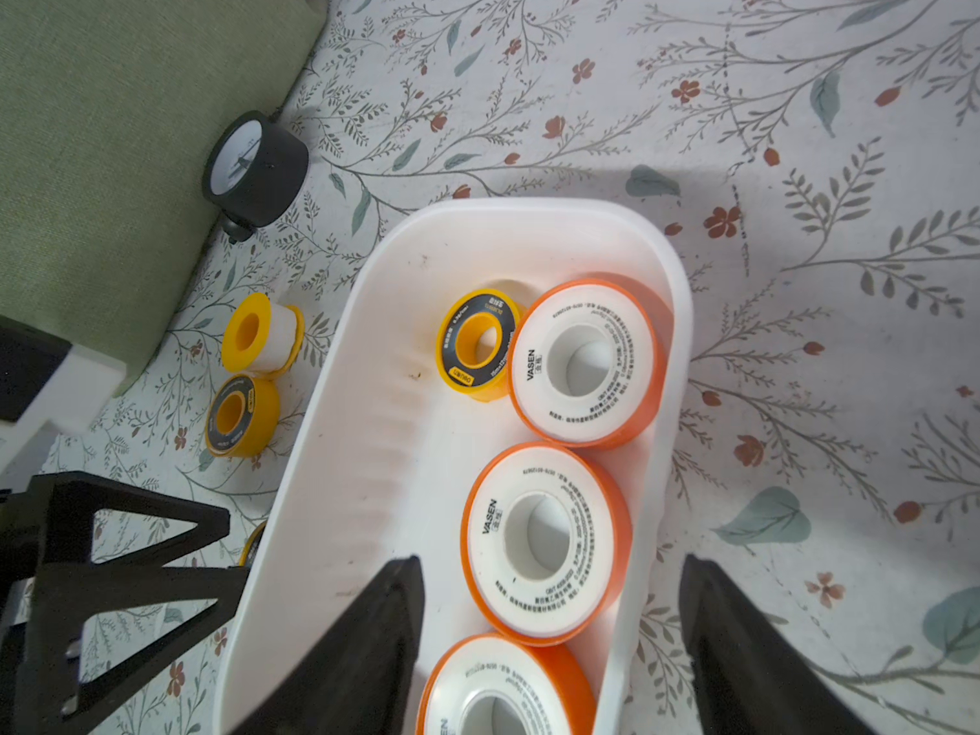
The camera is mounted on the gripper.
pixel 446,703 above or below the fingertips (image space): below
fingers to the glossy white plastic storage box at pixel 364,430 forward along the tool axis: 11.8 centimetres
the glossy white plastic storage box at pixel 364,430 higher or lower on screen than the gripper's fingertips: higher
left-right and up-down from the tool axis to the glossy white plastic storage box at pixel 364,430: 9.6 centimetres to the left / 5.1 centimetres down
